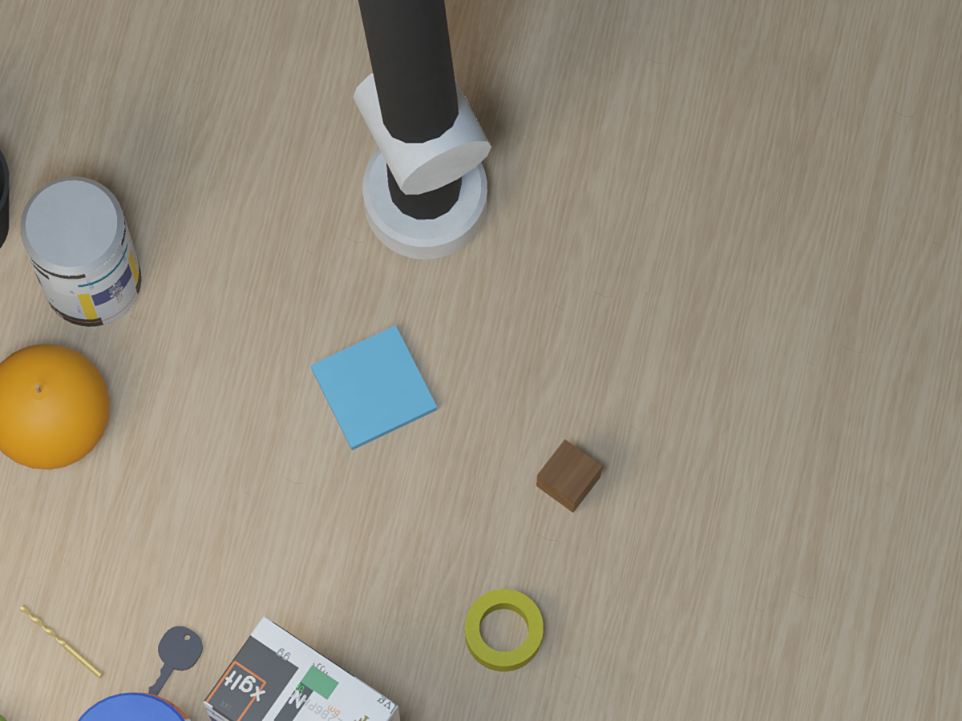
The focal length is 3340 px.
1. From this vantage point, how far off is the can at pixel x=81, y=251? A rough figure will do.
Roughly 2.1 m
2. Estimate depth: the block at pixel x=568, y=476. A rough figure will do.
Roughly 2.2 m
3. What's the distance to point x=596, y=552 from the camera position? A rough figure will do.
Roughly 2.2 m
